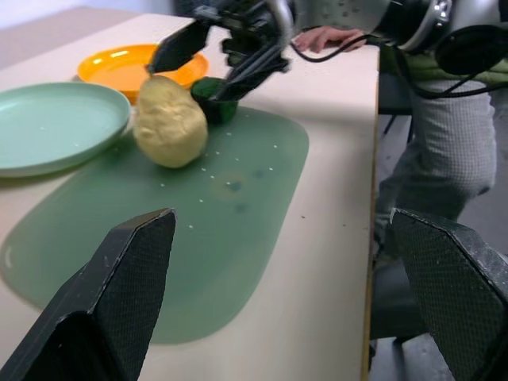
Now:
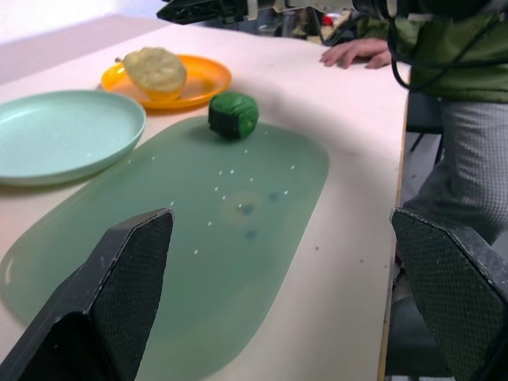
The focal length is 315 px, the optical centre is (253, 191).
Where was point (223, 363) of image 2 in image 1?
[226, 320]
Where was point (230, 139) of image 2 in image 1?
[213, 123]
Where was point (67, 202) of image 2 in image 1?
[59, 190]
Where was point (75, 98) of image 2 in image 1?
[53, 90]
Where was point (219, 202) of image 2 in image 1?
[208, 182]
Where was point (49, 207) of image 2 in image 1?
[42, 196]
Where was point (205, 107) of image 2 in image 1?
[186, 93]
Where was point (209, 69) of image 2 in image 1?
hidden
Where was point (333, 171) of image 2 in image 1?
[313, 148]
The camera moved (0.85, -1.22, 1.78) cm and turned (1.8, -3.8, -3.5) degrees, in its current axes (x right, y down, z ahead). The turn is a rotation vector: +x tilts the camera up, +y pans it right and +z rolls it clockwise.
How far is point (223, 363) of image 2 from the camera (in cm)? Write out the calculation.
In image 1: (226, 320)
Lens distortion: small
Without the rotation = (226, 320) rotated by (-1.8, 3.8, 3.5) degrees = (239, 330)
Disparity in y = 330 - 363 = -33 px
Pixels from centre = 330 - 191 = 139 px
Depth = (focal length · move down - pixels from centre · move ahead) / disparity = (315 · (-1.22) - 139 · 1.78) / (-33) = (-384.3 - 247.42) / (-33) = -631.72 / (-33) = 19.1 cm
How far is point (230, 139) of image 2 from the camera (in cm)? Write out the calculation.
In image 1: (213, 123)
Lens distortion: small
Without the rotation = (213, 123) rotated by (-1.8, 3.8, 3.5) degrees = (238, 132)
Disparity in x = 238 - 230 = 8 px, too small to triangulate
Estimated depth ≈ 37.9 cm
